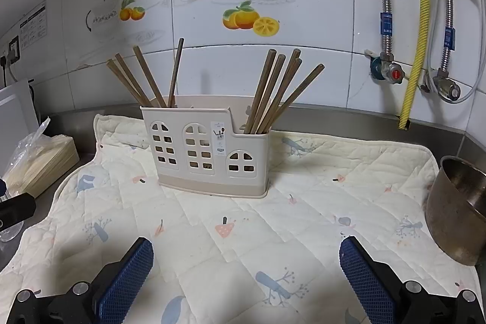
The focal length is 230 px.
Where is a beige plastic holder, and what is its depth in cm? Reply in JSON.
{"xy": [202, 150], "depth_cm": 33.1}
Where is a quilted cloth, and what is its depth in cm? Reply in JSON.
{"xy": [246, 312], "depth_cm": 20.7}
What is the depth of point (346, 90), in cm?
38.4
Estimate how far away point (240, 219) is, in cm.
32.2
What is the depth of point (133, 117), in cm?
43.3
